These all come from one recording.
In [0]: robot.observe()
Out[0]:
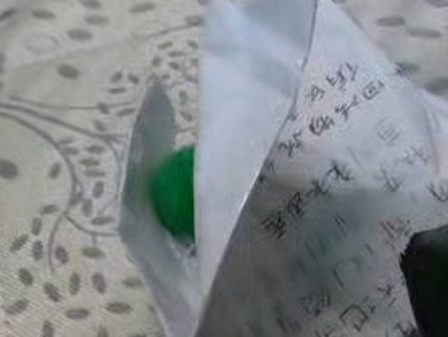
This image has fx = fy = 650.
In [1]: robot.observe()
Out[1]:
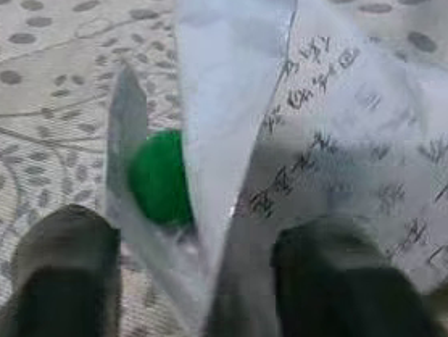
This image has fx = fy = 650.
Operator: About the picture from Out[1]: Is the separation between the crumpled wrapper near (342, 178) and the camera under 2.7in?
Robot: Nope.
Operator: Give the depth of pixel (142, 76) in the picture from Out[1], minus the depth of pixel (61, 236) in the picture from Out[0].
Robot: 1.2in.
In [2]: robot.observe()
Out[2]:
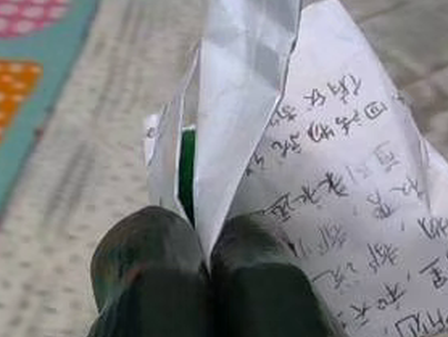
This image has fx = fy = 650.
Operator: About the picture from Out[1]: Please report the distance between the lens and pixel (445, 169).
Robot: 5.4in.
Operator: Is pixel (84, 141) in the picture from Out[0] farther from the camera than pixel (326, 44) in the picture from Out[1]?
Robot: Yep.
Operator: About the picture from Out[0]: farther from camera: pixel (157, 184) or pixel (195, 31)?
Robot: Pixel (195, 31).
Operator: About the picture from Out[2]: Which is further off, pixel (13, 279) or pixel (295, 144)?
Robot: Pixel (13, 279).
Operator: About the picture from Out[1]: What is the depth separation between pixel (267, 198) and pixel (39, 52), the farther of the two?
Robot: 2.5in.
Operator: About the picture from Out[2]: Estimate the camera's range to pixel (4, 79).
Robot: 23.8in.
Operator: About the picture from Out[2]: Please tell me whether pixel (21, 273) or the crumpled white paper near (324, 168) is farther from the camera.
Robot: Pixel (21, 273).
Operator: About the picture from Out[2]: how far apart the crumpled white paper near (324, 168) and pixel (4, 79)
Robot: 21.4in.
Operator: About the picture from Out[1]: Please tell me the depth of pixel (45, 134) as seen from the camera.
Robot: 6.5in.
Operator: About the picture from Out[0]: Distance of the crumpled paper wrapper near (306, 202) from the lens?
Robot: 4.7in.
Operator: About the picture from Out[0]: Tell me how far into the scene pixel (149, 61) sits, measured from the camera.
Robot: 7.7in.
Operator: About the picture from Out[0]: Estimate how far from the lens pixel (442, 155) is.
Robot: 5.1in.
